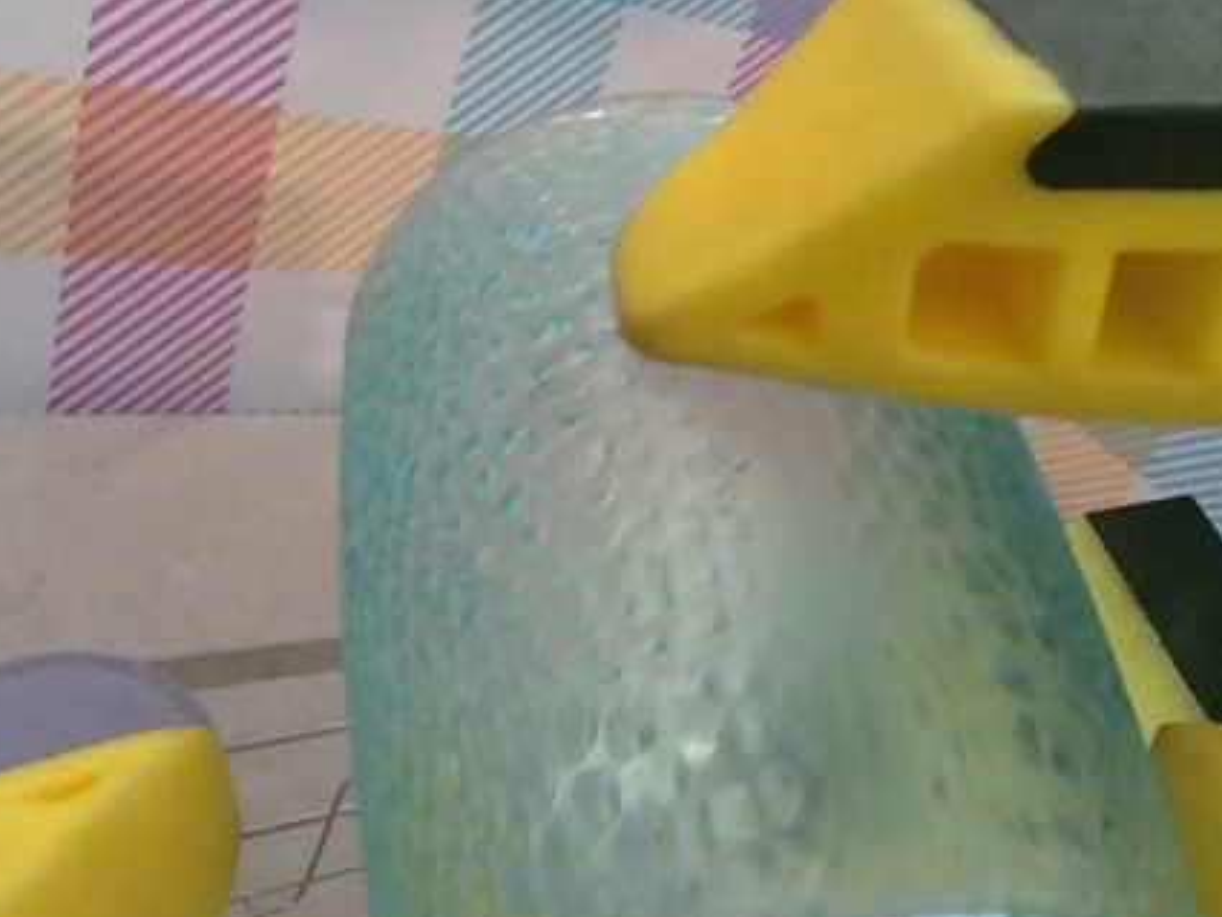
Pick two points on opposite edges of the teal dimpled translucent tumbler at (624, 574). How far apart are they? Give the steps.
Physical size ≈ 6.2 cm
Opposite edges: (343, 574), (1076, 574)
Apparent size = 1076 − 343 = 733 px
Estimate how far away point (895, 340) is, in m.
0.082
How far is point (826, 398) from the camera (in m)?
0.088
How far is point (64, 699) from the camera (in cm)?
22.6
